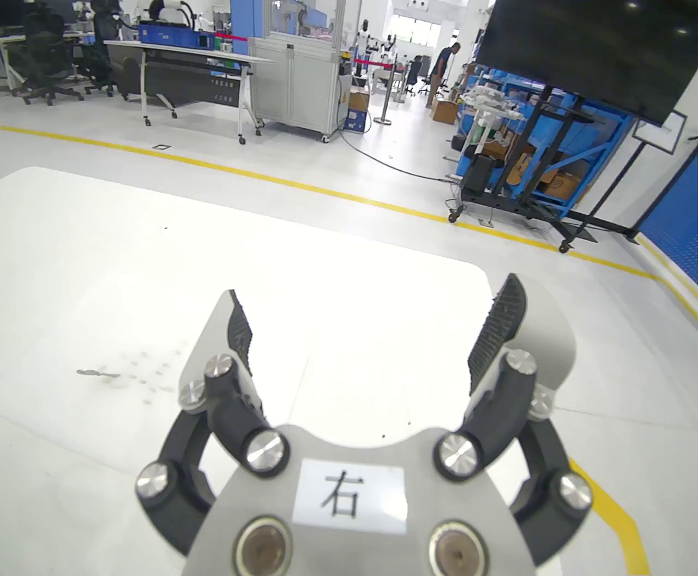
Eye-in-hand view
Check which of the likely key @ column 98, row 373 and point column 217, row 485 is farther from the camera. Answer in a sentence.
Between the likely key @ column 98, row 373 and point column 217, row 485, the object deeper in the scene is the likely key @ column 98, row 373.
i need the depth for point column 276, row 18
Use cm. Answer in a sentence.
Measured from the camera, point column 276, row 18 is 292.8 cm away.
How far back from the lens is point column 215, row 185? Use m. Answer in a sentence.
In camera coordinates, point column 215, row 185 has a depth of 1.976 m.
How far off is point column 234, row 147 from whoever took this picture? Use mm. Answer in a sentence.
Along the camera's viewing axis, point column 234, row 147 is 2557 mm out.
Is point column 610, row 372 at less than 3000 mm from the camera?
yes
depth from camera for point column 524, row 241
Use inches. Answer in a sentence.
The distance from the camera to point column 524, row 241 is 86.7 in.
